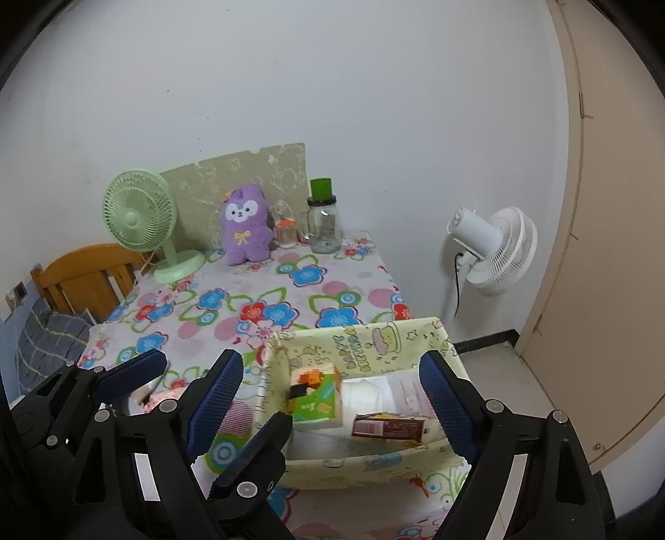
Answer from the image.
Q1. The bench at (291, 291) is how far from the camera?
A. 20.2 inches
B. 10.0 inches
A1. A

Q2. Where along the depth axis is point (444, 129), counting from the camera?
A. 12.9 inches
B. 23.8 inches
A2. B

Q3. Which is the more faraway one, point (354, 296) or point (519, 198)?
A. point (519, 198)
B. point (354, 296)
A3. A

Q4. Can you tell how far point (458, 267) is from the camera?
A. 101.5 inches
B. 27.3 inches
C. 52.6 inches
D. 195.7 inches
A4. B

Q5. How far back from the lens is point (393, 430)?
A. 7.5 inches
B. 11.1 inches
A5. A

